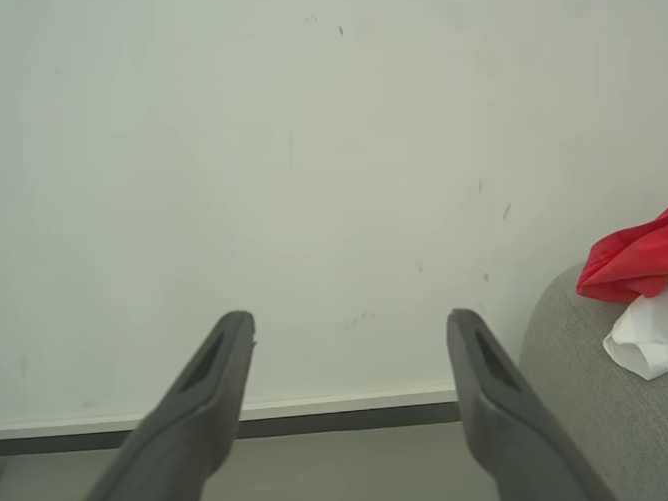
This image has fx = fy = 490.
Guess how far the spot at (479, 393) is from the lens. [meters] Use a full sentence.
The range from the camera to the spot at (479, 393) is 0.09 meters.

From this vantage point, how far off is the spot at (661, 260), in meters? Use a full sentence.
The spot at (661, 260) lies at roughly 0.33 meters from the camera.

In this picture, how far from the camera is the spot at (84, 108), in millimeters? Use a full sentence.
Seen from the camera, the spot at (84, 108) lies at a depth of 653 millimeters.

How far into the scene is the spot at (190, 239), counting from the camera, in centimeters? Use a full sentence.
The z-distance from the camera to the spot at (190, 239) is 70 centimeters.

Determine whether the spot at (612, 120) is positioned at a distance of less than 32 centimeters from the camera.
no

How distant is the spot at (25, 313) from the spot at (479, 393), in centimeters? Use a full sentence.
The segment joining the spot at (479, 393) and the spot at (25, 313) has a length of 85 centimeters.

